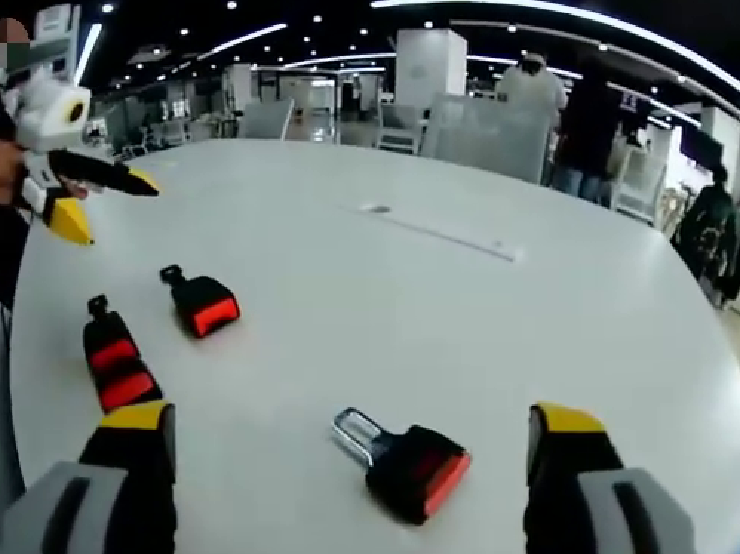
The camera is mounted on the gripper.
Prompt: Find the depth of the point at 150,399. Roughly is fine. Answer in a sentence.
Response: The image puts the point at 150,399 at a depth of 18 centimeters.

Prompt: Could you work out the distance between the point at 499,430 and the point at 435,224? Roughly is fine. Answer in a sentence.
Response: The real-world distance between the point at 499,430 and the point at 435,224 is approximately 37 centimeters.

Prompt: What is the distance between the camera and the point at 604,257? Roughly is fine. Answer in a sentence.
Response: From the lens, the point at 604,257 is about 46 centimeters away.

